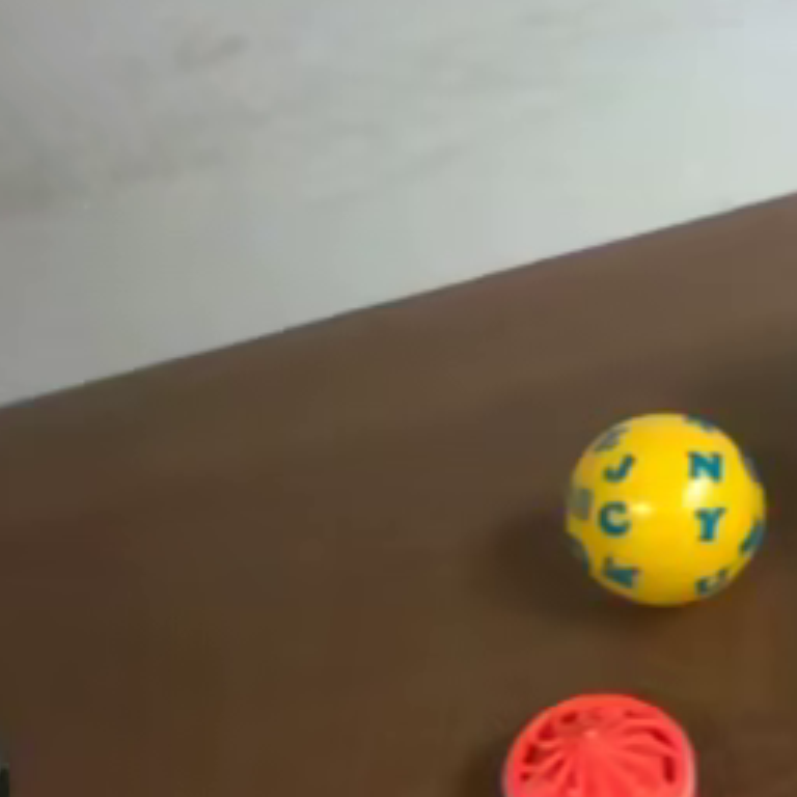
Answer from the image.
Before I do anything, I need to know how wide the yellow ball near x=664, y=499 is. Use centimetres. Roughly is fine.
6
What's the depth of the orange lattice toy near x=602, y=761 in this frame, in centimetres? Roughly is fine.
27
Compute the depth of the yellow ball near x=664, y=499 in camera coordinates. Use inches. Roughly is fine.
13
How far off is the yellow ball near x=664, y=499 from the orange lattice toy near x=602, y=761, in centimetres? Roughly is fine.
8
